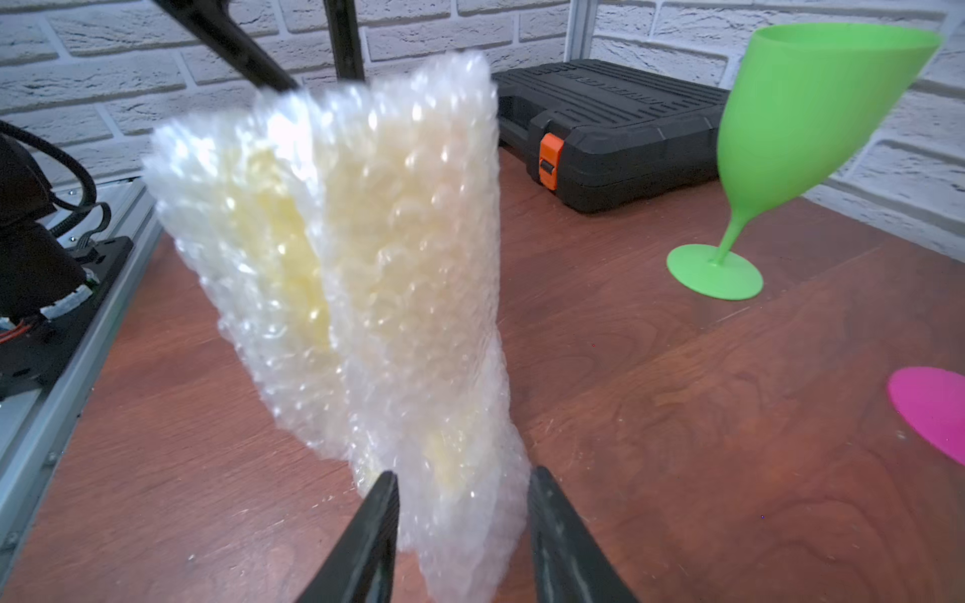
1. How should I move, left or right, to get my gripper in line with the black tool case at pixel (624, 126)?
To grasp the black tool case at pixel (624, 126), the jaws have to slide right.
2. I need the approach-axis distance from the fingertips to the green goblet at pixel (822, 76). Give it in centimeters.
The axial distance from the jaws to the green goblet at pixel (822, 76) is 13.8 cm.
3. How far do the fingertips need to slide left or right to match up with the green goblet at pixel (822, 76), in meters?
To be in line with the green goblet at pixel (822, 76), the fingertips should slide 0.179 m right.
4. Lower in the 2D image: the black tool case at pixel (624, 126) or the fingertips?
In the 2D image, the fingertips appear lower than the black tool case at pixel (624, 126).
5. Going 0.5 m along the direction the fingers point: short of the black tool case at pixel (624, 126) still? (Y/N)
N
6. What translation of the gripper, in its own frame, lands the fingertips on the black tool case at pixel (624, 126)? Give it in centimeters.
In the end effector's own frame, reaching the black tool case at pixel (624, 126) takes a move of 15.9 cm right, 7.8 cm up and 32.3 cm forward.
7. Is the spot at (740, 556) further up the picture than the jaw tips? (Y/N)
N.
